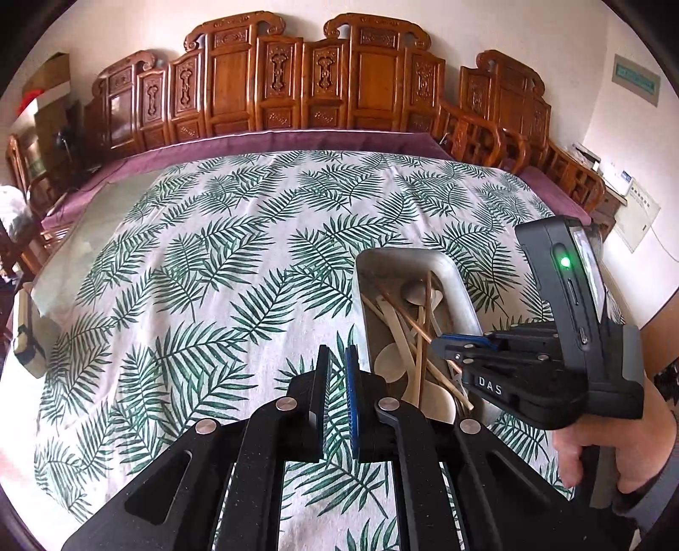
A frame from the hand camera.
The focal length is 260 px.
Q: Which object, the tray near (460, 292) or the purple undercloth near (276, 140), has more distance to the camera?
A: the purple undercloth
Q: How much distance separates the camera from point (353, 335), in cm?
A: approx. 28.5 centimeters
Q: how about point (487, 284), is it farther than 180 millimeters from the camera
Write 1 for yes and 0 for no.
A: 1
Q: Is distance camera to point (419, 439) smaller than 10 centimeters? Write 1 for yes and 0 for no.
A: 1
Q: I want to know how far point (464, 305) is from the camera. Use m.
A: approx. 0.266 meters
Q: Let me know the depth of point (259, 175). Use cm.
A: approx. 50.6 centimeters
